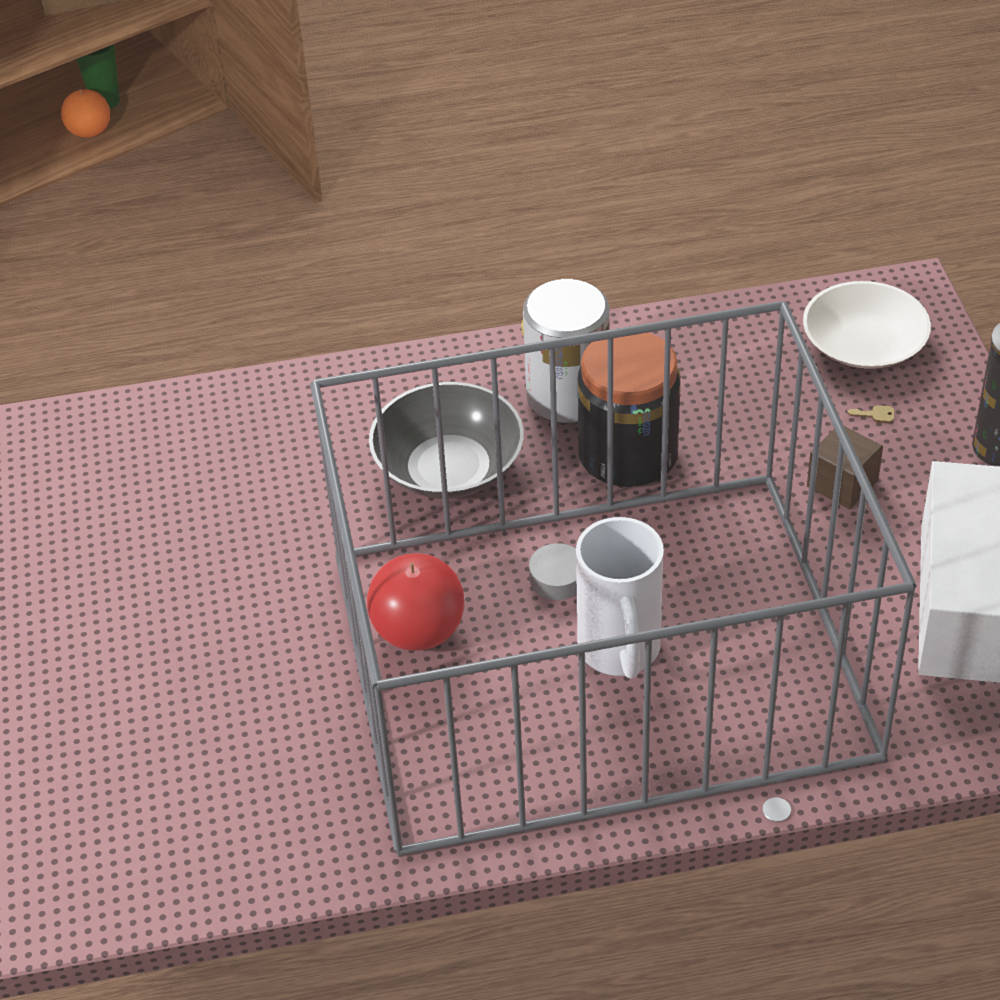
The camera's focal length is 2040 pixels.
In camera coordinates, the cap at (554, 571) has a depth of 1.66 m.
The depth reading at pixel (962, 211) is 3.12 m.
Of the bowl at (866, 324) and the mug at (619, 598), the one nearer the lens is the mug.
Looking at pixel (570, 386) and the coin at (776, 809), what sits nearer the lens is the coin at (776, 809).
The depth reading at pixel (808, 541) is 1.65 m.
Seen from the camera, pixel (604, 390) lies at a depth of 1.67 m.
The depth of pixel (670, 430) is 1.71 m.
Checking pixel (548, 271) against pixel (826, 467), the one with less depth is pixel (826, 467).
